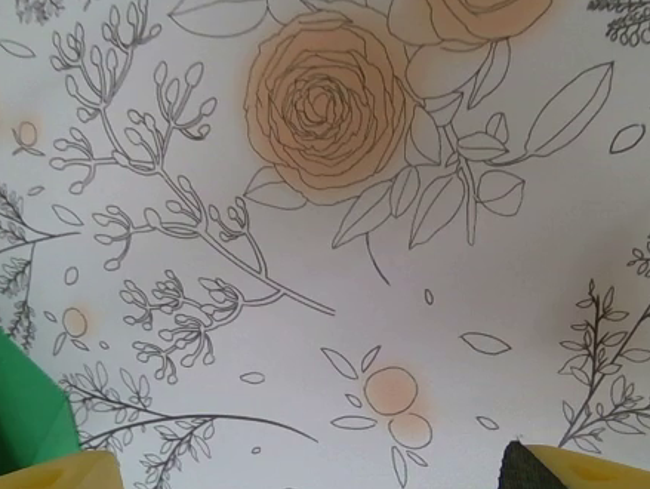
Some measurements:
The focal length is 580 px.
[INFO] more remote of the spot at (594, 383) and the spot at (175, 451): the spot at (175, 451)
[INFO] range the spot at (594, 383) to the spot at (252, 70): 9.7cm
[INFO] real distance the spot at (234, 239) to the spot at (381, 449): 6.0cm
